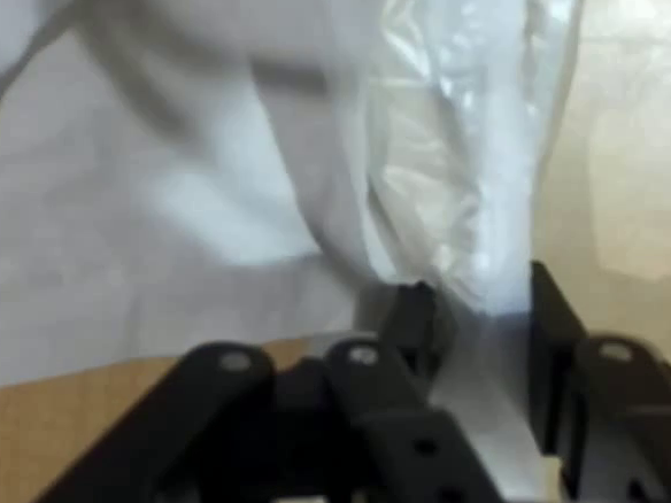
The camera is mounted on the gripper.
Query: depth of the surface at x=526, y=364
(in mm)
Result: 154 mm
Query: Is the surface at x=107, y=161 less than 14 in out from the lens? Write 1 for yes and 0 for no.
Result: 1
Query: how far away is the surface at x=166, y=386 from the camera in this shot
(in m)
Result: 0.117 m
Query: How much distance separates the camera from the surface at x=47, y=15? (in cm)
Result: 15.3 cm
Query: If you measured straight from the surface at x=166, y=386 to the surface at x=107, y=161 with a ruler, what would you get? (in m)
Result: 0.062 m
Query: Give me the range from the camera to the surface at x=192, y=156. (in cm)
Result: 16.4 cm
